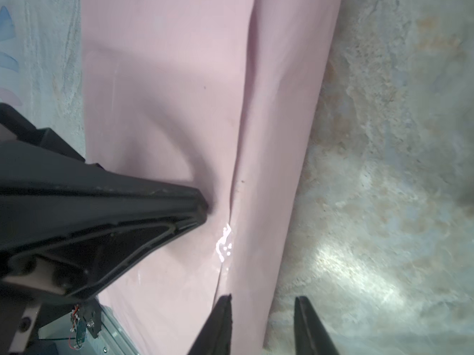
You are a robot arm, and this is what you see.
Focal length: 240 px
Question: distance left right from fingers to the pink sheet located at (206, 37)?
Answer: Looks like 0.8 in to the left.

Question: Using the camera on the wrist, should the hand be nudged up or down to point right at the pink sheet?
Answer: Up, as the camera sees it.

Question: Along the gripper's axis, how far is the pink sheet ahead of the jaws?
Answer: Still 1.7 in.

